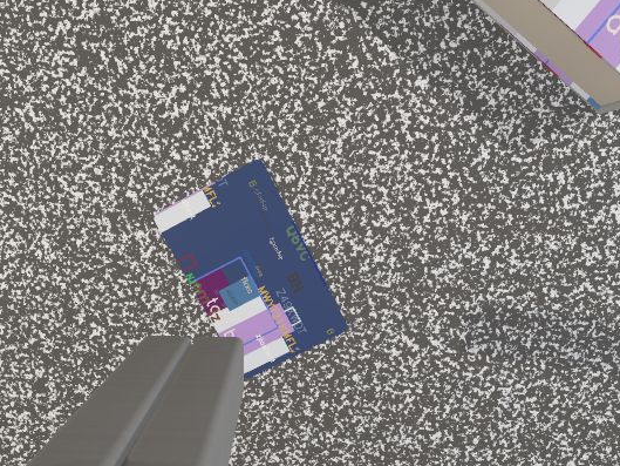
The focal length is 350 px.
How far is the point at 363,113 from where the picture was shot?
152mm

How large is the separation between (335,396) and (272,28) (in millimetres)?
163

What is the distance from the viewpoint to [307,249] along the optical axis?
0.156 m

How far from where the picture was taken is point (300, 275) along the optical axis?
0.157 meters

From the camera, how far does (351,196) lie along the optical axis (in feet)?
0.510

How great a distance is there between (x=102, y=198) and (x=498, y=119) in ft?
0.565

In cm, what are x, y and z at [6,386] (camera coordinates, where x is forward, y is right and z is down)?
(15.3, -14.4, 7.3)

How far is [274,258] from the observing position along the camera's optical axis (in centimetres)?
15.5

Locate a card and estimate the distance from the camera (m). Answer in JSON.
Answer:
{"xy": [251, 268], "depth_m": 0.155}

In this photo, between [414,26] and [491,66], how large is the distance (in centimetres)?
3.6

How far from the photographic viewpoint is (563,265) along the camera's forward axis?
16.6 cm

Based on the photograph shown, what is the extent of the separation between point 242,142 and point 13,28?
10.5cm

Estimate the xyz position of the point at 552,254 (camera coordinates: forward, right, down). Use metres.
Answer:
(0.165, 0.104, 0.009)

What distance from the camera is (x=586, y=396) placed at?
17.4cm

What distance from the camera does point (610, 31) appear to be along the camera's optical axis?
135 mm
